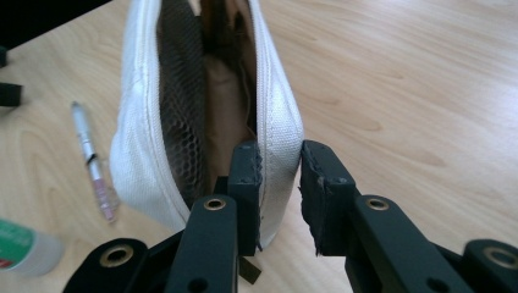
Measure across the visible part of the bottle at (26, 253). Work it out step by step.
Actual size: about 2.7 cm
Endpoints: (23, 273), (32, 229)
Size in pixels = sqrt((32 - 23)^2 + (273 - 229)^2) = 45 px
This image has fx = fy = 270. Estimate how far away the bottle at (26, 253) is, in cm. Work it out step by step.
Distance = focal length * actual size / size in pixels = 270 * 2.7 / 45 = 16.2 cm
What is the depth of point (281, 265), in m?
0.164
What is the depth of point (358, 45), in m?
0.272
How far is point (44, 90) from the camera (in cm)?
29.2
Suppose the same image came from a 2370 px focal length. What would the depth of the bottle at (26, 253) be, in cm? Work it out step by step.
Distance = focal length * actual size / size in pixels = 2370 * 2.7 / 45 = 142.2 cm
